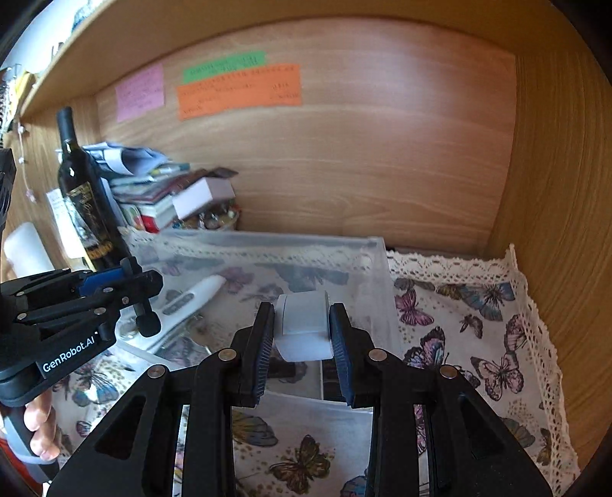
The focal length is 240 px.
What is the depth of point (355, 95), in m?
0.245
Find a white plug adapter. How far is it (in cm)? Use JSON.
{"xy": [304, 325], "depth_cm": 11.2}
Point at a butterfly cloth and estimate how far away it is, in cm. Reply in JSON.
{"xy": [478, 344], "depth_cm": 17.7}
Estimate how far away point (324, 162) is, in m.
0.309
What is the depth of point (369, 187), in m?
0.313
